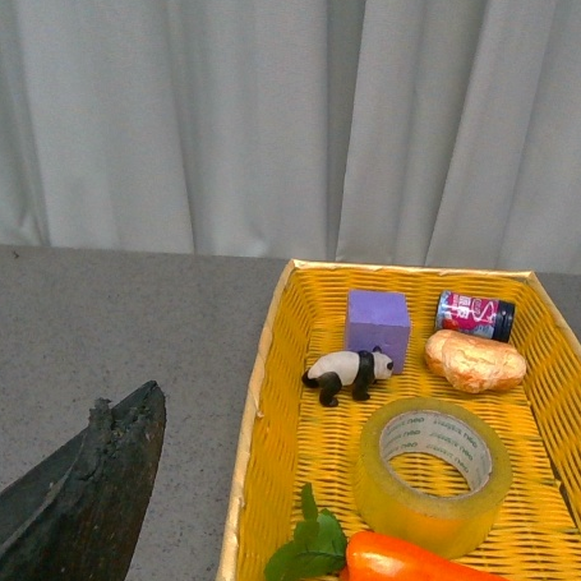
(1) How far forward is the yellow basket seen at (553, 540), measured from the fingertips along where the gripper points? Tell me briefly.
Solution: 15.7 cm more.
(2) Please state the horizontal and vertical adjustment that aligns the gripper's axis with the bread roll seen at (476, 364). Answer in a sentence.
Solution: It's 12.9 cm right and 21.3 cm down.
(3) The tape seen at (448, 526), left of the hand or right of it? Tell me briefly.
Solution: Looks like right.
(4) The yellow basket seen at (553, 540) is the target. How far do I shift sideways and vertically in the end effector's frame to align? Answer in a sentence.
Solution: It's 15.9 cm right and 27.0 cm down.
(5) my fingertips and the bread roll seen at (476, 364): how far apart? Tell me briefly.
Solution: My estimate: 38.8 cm.
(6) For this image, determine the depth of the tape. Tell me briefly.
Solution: About 33.4 cm from the camera.
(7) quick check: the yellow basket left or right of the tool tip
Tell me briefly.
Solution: My answer: right.
